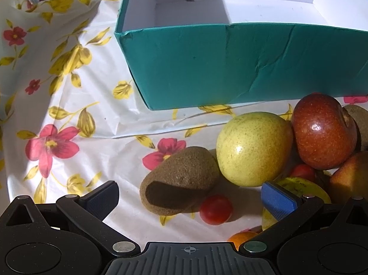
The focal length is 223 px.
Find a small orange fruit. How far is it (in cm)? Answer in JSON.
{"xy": [240, 237], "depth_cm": 15.3}
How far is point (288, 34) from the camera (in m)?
0.138
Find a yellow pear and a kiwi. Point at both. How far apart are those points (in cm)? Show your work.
Yellow pear: pixel (252, 147), depth ≈ 15.6 cm
Kiwi: pixel (181, 179), depth ≈ 16.3 cm
Offset in the image plane ≈ 5.7 cm
Depth offset = 16.3 - 15.6 = 0.7 cm
Total distance = √(offset in the image plane² + depth offset²) = √(5.7² + 0.7²) = 5.7 cm
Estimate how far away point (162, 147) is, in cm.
21.5
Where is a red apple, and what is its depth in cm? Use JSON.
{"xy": [322, 131], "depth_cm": 15.3}
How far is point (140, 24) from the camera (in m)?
0.208
